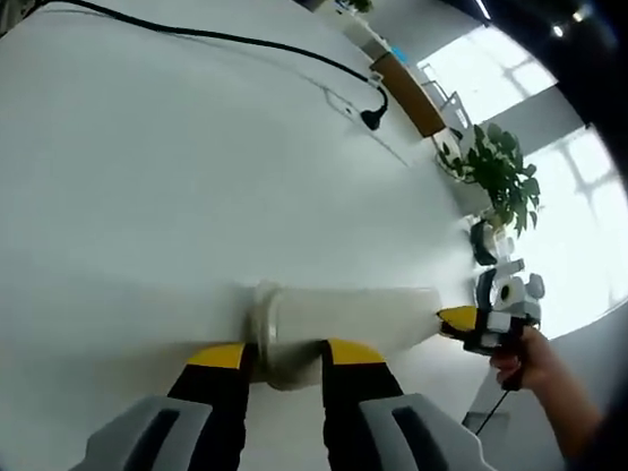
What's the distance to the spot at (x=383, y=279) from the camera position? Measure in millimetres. 241 millimetres.
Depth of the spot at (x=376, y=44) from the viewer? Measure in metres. It's roughly 2.666 metres from the lens.
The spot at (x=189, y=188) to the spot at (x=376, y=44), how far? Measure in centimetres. Roughly 394.3 centimetres in a straight line.
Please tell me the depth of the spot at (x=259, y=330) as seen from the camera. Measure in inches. The spot at (x=259, y=330) sits about 4.2 inches away.
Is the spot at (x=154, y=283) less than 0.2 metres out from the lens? Yep.
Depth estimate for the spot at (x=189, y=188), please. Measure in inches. Somewhere near 5.1 inches.
